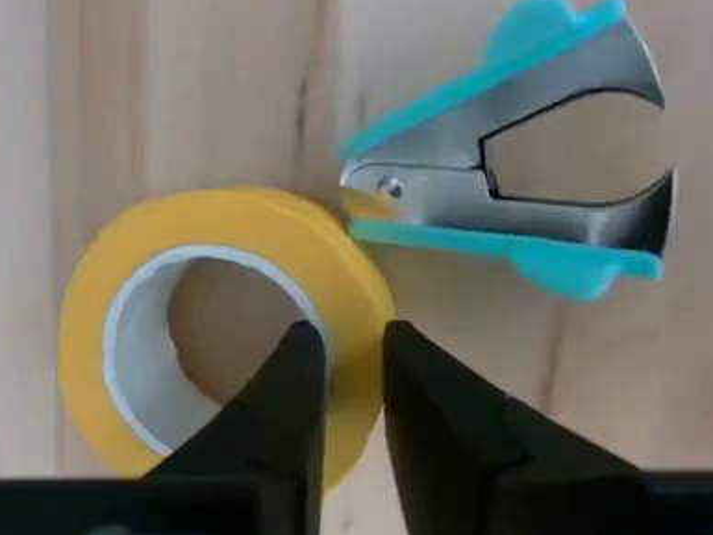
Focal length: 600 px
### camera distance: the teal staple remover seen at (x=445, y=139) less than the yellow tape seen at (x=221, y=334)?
yes

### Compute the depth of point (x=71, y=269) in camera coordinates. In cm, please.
The depth is 13.8cm.

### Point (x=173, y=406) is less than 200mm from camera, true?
yes

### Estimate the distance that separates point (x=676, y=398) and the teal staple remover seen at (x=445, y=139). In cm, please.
Somewhere around 6.4cm.

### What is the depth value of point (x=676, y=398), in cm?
It's roughly 11.6cm from the lens.

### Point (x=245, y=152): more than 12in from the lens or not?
no

